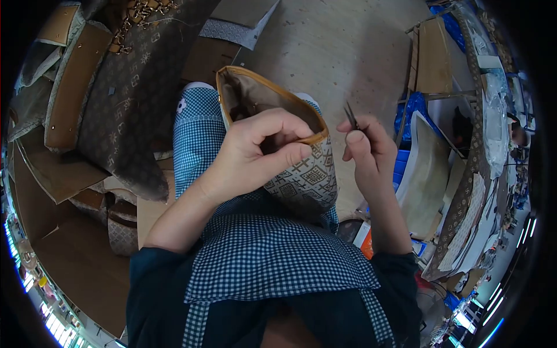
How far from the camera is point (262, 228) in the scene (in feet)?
0.90

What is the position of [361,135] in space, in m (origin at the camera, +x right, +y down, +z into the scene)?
(0.097, -0.041, 0.172)

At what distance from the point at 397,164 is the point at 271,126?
1.02 metres

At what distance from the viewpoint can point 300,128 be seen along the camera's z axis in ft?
0.57

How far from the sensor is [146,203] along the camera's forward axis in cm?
44.1

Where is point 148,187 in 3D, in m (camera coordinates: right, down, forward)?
(-0.305, 0.033, 0.359)

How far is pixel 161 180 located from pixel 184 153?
0.10m

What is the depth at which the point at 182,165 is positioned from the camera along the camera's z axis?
0.40m

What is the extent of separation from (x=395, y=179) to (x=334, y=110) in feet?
1.90

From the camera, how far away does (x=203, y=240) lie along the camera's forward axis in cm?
28.5

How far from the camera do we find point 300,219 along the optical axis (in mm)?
364

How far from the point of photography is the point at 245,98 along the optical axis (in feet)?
1.18

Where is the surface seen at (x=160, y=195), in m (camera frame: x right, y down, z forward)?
(-0.303, 0.059, 0.412)

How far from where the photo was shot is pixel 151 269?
184mm

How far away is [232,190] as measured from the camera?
19.0 cm

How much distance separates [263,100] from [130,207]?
0.90 meters

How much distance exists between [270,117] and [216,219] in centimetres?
23.4
